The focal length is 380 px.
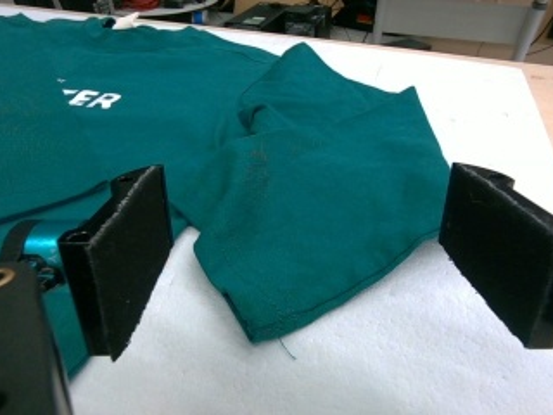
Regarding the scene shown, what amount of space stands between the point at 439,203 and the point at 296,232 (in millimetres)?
70

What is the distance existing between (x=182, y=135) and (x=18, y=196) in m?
0.097

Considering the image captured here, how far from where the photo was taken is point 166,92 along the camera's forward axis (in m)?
0.294

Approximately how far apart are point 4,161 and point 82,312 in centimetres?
18.8

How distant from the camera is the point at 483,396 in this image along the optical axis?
12.3 centimetres

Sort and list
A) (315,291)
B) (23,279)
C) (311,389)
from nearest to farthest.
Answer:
(23,279) < (311,389) < (315,291)

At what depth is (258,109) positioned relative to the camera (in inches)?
9.56

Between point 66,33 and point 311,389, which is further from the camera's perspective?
point 66,33

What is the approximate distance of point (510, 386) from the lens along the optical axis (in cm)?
12.6

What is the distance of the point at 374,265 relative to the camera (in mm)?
159

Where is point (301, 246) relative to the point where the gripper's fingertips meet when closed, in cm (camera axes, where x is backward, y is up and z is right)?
(-5.7, -1.1, 0.3)

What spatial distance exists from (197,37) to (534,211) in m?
0.375

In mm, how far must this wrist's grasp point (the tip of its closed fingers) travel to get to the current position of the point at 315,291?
48

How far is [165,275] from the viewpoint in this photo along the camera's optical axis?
16.1cm

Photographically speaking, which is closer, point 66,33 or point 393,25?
point 66,33

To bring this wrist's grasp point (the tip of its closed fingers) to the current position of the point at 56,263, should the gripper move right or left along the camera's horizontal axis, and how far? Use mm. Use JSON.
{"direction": "left", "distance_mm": 53}

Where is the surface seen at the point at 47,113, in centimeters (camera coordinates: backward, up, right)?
(-26.0, 6.6, -16.0)

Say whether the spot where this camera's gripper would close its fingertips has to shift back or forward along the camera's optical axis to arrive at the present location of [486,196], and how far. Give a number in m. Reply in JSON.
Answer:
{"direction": "back", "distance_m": 0.021}

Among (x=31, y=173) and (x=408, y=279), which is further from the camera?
(x=31, y=173)

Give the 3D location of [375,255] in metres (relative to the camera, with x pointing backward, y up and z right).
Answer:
(-0.163, -0.021, 0.043)

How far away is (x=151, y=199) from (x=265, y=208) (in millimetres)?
92

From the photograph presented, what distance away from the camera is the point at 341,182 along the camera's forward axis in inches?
7.88

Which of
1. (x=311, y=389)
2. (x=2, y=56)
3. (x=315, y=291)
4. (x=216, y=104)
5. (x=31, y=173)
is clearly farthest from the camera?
(x=2, y=56)

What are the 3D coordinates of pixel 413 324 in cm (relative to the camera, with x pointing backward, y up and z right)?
(-14.4, -4.5, 5.3)

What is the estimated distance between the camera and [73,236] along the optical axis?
0.071 m

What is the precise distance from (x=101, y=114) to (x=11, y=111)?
0.063 meters

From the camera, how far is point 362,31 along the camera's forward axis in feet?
6.915
